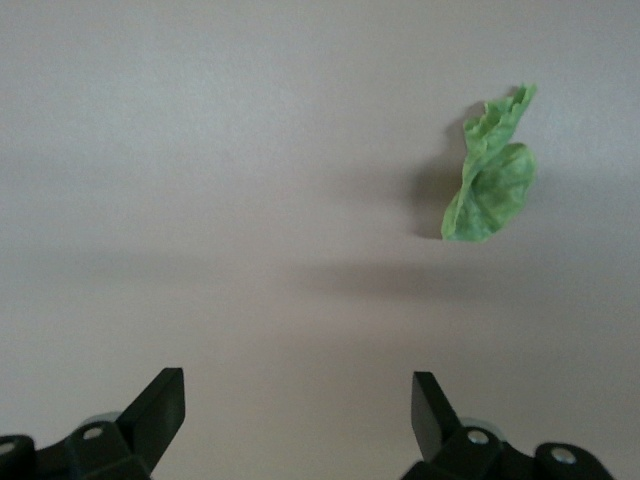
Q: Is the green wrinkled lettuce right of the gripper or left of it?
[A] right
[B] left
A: A
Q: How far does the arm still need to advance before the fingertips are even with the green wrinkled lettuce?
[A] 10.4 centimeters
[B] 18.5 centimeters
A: B
